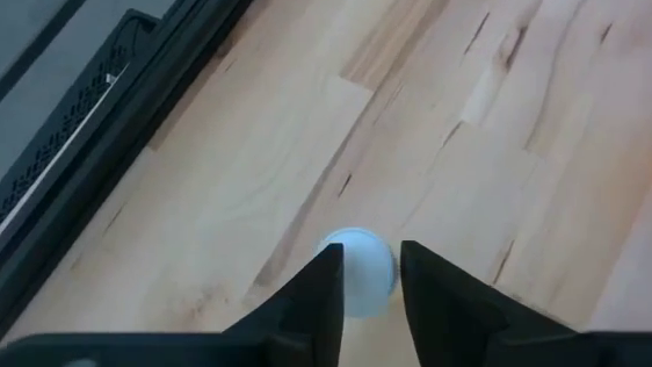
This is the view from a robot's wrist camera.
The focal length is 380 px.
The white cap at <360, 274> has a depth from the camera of 0.11 m.
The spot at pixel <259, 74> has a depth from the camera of 0.21 m.
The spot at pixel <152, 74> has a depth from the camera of 0.21 m.
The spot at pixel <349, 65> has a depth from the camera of 0.20 m.
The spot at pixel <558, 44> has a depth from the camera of 0.19 m.
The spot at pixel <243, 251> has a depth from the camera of 0.18 m.
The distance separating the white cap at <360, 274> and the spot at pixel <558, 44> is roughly 0.17 m.
